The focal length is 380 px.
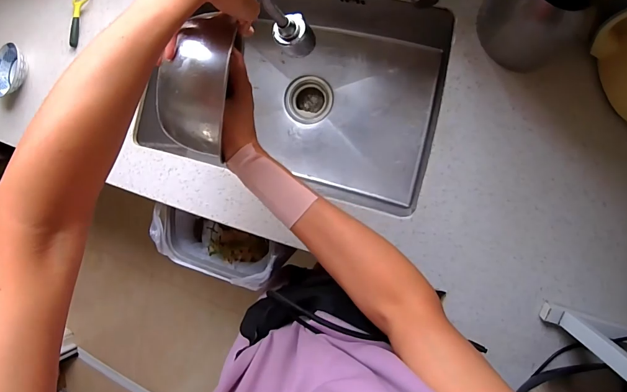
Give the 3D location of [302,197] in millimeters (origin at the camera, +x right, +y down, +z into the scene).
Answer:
(-11, 2, 384)

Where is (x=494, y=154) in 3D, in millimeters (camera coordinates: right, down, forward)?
(286, -63, 550)

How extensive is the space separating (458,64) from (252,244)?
0.591m

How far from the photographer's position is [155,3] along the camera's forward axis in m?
0.207

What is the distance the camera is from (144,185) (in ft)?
2.253

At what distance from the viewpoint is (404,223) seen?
58.7cm

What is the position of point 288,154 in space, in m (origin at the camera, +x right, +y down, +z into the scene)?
(-0.056, -0.096, 0.871)

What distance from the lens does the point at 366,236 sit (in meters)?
0.370

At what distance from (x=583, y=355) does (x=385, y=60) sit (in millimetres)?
742

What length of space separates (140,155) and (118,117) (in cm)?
53.9

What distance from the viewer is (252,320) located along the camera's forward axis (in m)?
0.515

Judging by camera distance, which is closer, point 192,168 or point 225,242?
point 192,168

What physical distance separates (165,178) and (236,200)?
151 millimetres

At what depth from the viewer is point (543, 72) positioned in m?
0.513

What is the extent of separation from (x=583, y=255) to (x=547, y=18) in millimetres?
380

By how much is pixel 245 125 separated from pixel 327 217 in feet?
0.423

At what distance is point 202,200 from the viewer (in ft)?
2.173

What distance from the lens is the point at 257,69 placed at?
88.5 cm

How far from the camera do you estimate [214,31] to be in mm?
332
